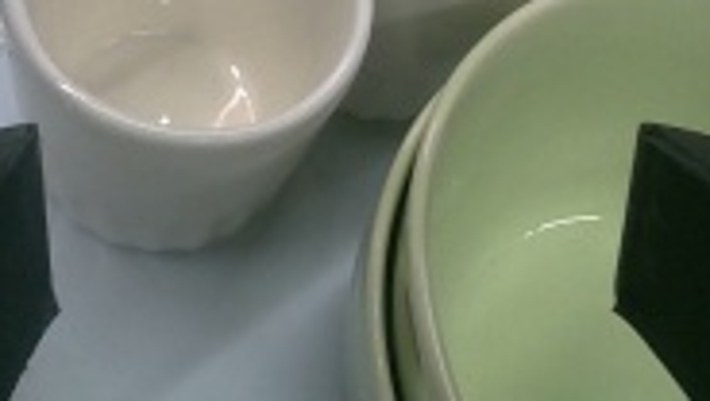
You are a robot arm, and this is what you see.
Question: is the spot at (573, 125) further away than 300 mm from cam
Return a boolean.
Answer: False

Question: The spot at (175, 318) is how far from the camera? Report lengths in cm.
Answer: 18.2 cm

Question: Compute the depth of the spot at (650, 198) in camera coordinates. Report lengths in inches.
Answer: 4.0 in

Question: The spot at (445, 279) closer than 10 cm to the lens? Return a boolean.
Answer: False

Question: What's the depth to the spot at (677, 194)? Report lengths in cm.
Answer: 9.7 cm

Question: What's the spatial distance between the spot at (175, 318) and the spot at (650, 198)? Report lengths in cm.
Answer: 11.1 cm

